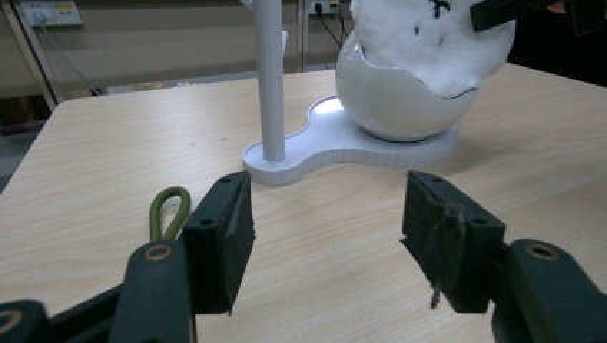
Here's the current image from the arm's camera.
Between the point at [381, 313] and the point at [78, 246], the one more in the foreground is the point at [381, 313].
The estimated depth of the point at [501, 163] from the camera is 31 centimetres.
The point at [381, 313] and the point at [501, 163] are 22 centimetres apart.
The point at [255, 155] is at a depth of 29 centimetres.
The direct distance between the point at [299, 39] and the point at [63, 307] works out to 164 centimetres.
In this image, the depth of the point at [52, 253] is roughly 20 centimetres.
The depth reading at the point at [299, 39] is 162 centimetres.
